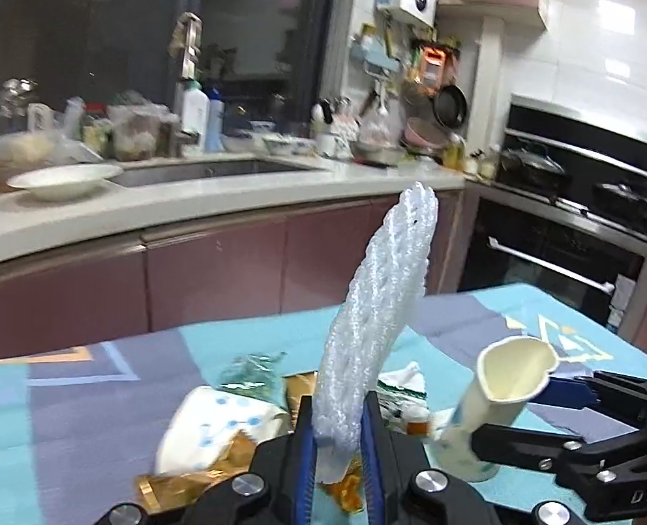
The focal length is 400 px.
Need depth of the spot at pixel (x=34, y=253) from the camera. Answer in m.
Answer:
about 0.470 m
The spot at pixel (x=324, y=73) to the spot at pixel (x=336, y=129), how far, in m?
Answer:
about 0.350 m
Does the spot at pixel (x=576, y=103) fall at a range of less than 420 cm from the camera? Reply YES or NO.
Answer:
YES
